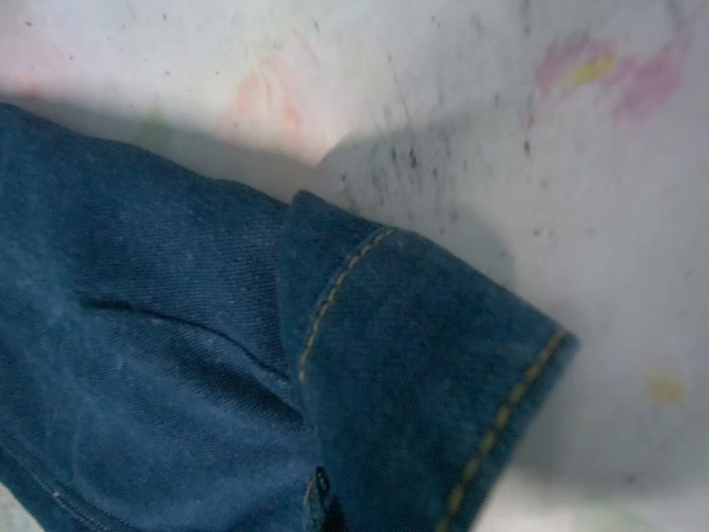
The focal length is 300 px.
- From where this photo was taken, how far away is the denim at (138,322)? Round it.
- 12 centimeters
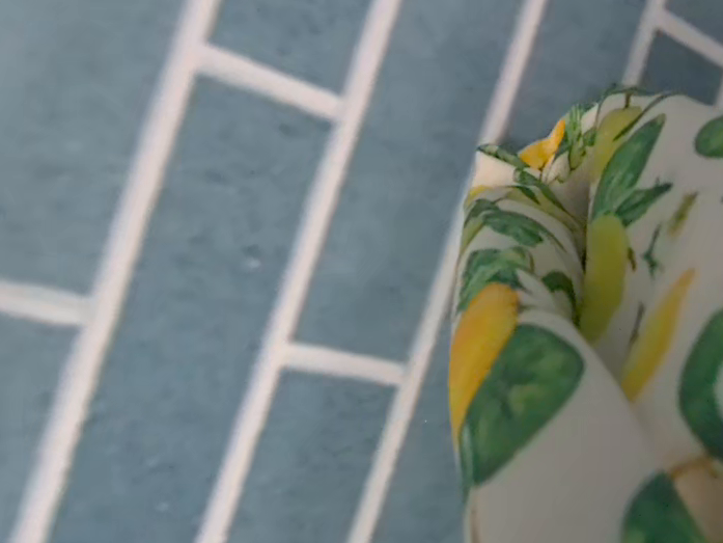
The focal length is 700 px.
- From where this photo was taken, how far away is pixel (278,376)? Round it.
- 20 centimeters
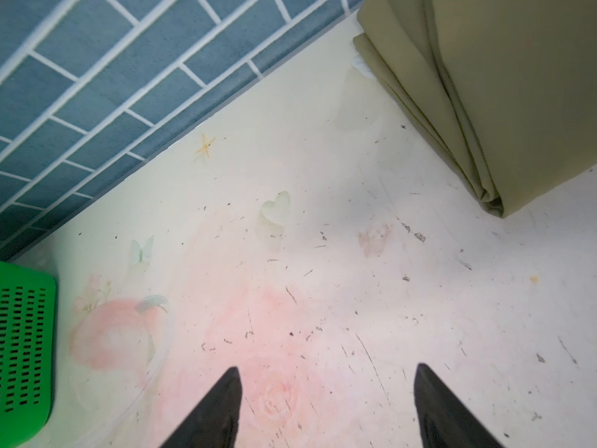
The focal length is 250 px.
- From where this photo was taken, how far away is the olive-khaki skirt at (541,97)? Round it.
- 15 centimeters
